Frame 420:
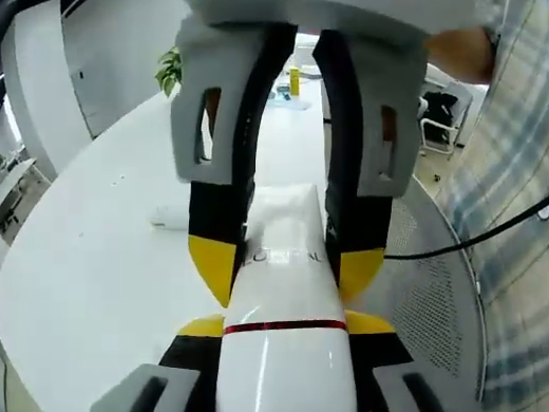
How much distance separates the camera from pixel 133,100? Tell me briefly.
Depth: 231.5 cm.

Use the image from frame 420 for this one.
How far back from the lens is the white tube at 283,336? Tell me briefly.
6.0 cm, roughly.

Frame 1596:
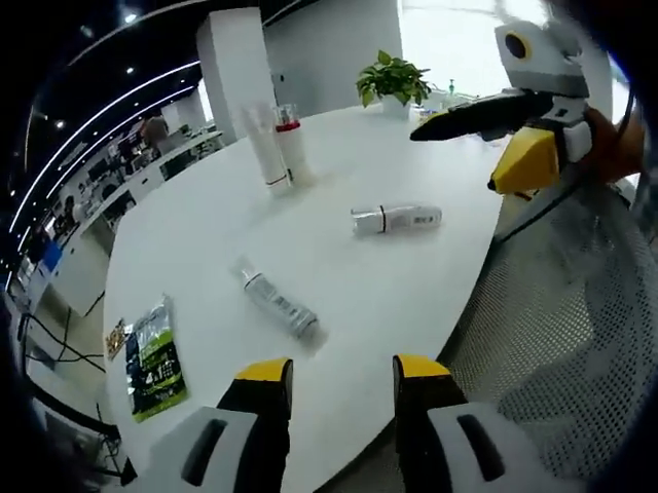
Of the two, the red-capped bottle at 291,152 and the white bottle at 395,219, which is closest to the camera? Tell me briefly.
The white bottle is closest.

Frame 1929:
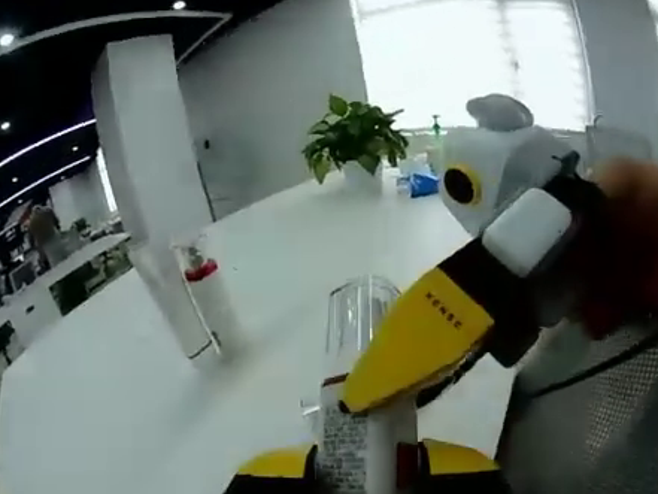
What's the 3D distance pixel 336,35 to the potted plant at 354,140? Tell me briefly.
Close to 194.0 cm.

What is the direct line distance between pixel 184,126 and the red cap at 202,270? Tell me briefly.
Just about 282.1 cm.

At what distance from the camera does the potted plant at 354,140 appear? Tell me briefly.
Roughly 104.1 cm from the viewpoint.

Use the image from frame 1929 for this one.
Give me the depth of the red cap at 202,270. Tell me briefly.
Looks like 36.0 cm.

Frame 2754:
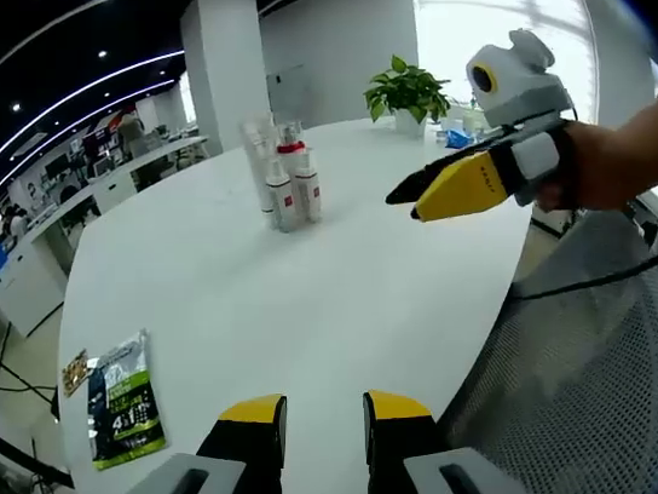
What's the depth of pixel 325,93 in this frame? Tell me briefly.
About 273.0 cm from the camera.

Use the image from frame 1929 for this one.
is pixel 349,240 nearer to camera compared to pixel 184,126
yes

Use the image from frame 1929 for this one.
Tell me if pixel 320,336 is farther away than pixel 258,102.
no

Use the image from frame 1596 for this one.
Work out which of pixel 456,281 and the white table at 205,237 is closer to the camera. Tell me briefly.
pixel 456,281

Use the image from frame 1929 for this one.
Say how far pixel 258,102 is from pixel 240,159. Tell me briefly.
About 65.7 cm.

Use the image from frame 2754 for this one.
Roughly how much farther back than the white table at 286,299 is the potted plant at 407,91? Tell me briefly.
My estimate is 60.5 cm.

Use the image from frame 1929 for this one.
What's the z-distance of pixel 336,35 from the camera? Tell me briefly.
It's about 228.5 cm away.

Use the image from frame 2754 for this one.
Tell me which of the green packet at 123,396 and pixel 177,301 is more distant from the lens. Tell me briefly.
Pixel 177,301, I'd say.

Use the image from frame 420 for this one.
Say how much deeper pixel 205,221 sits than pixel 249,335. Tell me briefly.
The gap is 2.3 cm.

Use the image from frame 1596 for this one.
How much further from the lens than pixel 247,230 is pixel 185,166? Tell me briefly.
Close to 211.7 cm.

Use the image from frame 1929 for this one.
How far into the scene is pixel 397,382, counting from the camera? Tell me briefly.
I'd estimate 8.1 cm.

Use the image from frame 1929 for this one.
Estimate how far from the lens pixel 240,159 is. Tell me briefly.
About 324.3 cm from the camera.

